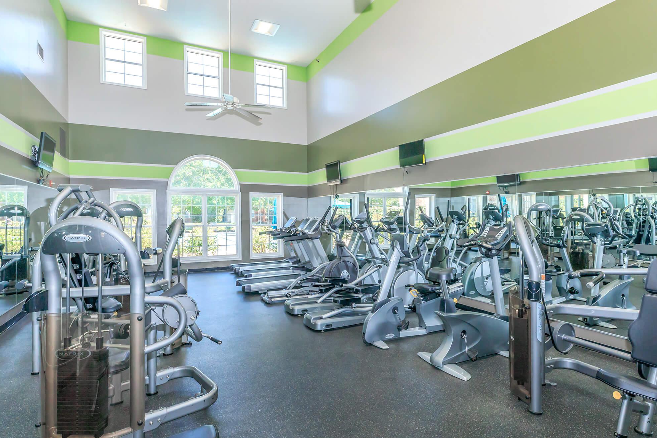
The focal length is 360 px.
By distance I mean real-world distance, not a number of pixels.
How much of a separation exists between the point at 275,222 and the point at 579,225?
7.75 meters

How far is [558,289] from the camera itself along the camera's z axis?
179 inches

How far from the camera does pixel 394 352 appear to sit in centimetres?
367

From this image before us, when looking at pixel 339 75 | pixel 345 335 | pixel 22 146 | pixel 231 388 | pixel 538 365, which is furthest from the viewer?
pixel 339 75

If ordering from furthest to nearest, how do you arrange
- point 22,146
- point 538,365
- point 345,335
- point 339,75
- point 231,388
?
point 339,75 → point 22,146 → point 345,335 → point 231,388 → point 538,365

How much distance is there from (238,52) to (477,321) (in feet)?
30.3

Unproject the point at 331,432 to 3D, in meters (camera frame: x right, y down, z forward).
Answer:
(0.03, 1.40, 2.35)

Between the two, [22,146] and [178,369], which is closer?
[178,369]

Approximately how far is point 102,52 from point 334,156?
5.88m

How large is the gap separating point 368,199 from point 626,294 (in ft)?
13.9

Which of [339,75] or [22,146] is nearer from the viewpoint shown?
[22,146]

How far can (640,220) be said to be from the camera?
11.1ft

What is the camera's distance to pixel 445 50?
5486 mm

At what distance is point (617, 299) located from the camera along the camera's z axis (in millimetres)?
3832

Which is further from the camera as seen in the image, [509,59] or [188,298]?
[509,59]

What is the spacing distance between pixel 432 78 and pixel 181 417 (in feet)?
18.3

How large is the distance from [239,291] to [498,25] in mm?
6012

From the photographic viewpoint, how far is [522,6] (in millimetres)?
4212

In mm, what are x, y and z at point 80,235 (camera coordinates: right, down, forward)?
(-1263, 86, 1935)

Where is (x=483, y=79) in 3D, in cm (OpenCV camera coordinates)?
(212, -191, 485)

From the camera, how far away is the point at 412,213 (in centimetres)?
635

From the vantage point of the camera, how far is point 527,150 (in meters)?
4.25

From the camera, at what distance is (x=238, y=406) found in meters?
2.74
